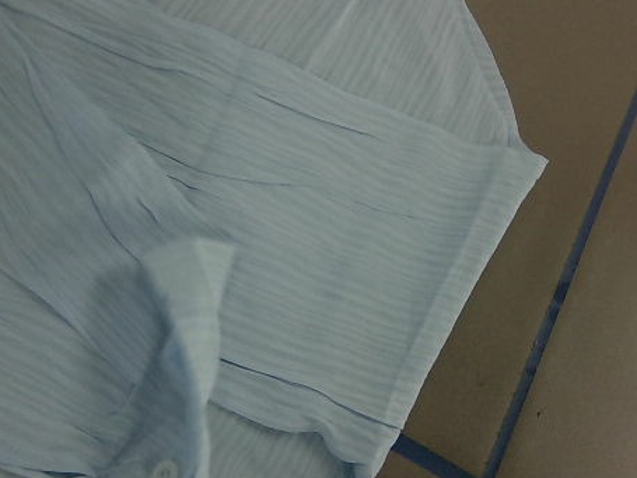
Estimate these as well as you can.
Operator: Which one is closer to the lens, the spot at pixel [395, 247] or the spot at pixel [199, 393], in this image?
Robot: The spot at pixel [199, 393]
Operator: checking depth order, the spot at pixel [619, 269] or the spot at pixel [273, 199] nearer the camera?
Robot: The spot at pixel [273, 199]
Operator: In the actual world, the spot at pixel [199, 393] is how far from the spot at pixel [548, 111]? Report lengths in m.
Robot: ~0.274 m
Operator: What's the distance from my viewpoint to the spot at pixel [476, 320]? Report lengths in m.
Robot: ~0.372 m
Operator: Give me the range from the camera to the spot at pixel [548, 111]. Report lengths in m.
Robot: ~0.407 m
